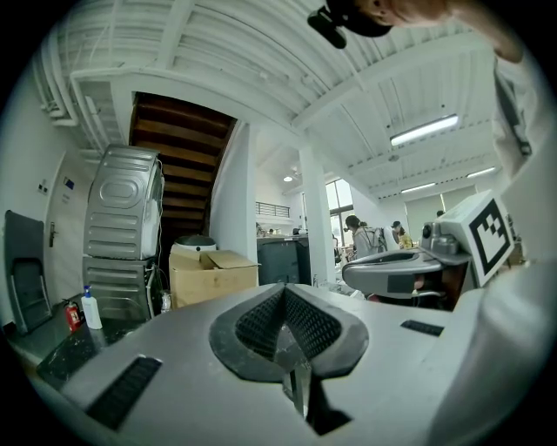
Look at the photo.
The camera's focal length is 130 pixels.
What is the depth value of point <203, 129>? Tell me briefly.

The camera is 1.32 m from point <203, 129>.

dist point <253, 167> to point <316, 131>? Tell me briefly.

About 1.30 m.

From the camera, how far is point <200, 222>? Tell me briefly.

2.42 m, roughly.

